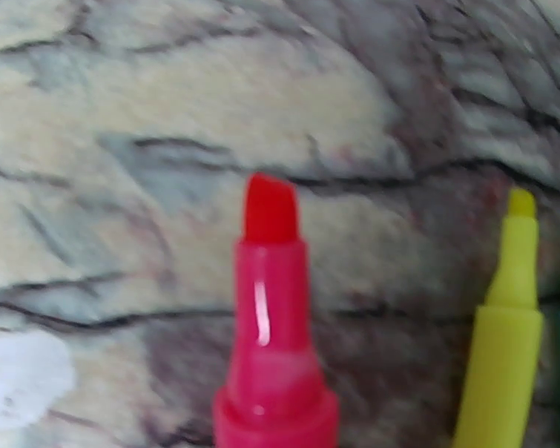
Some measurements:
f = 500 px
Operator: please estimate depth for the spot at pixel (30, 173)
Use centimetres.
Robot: The distance between the lens and the spot at pixel (30, 173) is 11.1cm.
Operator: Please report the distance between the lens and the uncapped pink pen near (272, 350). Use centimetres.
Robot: Looking through the camera, the uncapped pink pen near (272, 350) is about 5.3cm away.
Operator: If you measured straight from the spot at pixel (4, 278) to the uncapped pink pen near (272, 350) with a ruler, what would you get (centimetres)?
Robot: The vector from the spot at pixel (4, 278) to the uncapped pink pen near (272, 350) has a length of 8.5cm.
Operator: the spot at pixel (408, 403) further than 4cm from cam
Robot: yes
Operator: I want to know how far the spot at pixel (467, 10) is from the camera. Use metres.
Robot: The distance from the camera to the spot at pixel (467, 10) is 0.114m.
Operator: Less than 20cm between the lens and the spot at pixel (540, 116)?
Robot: yes
